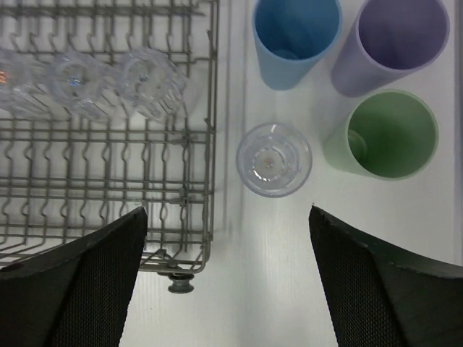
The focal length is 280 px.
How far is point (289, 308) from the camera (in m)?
0.390
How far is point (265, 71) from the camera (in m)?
0.345
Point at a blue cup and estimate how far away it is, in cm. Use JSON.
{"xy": [296, 32], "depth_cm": 34.4}
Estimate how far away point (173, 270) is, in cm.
31.0
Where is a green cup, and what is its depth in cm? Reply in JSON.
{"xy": [383, 134], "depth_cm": 33.6}
